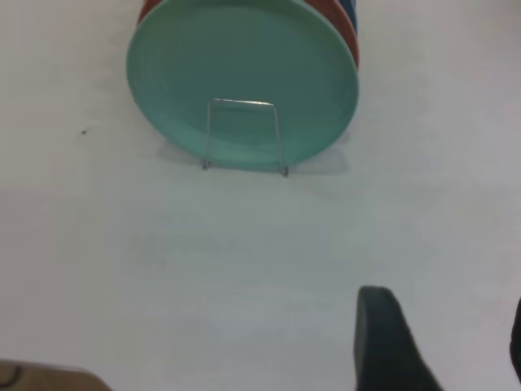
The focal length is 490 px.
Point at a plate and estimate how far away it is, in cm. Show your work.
Pixel: (273, 52)
Endpoints: (129, 84), (357, 84)
Apparent span = 357 − 129 = 228 px
Real span ≈ 20.0 cm
Distance from the camera = focal length × real span ÷ apparent span = 490 × 20.0 ÷ 228 = 43.0 cm
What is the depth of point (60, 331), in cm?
43.1
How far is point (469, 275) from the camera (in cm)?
45.7
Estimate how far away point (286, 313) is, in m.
0.44
